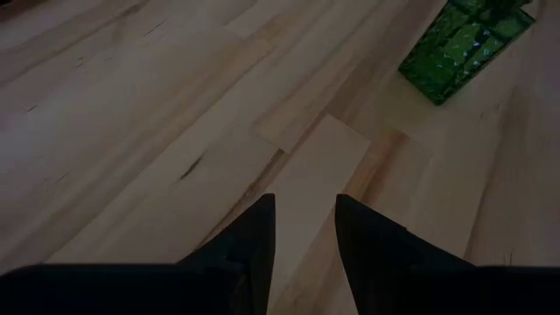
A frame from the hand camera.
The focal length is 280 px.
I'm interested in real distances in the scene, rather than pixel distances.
1. how far is it the spot at (x=360, y=42) to the spot at (x=185, y=157)
Tell me briefly.
19.8 centimetres or so.
2. Which lies at the greater depth: the spot at (x=360, y=42) or the spot at (x=185, y=157)? Answer in a sentence.
The spot at (x=360, y=42) is the more distant one.
3. How far does the camera sit from the spot at (x=408, y=250)? Answer in a sentence.
The camera is 6.4 centimetres from the spot at (x=408, y=250).
4. If you stretched a string from the spot at (x=482, y=150) straight to the spot at (x=329, y=47), how long would it be? Tell me briefly.
Approximately 16.1 centimetres.
5. i need the depth for the spot at (x=63, y=235)
Answer in a sentence.
I'd estimate 15.7 centimetres.
